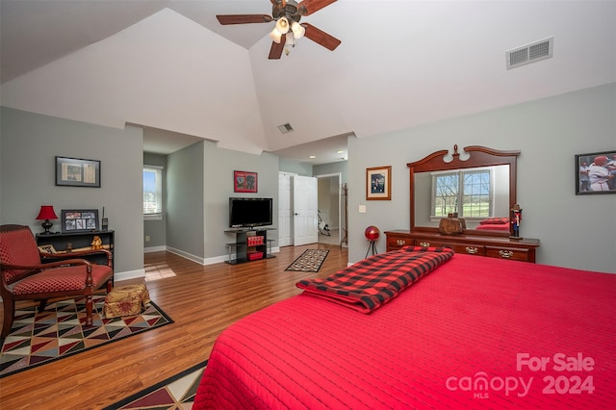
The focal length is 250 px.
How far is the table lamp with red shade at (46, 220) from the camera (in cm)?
315.4
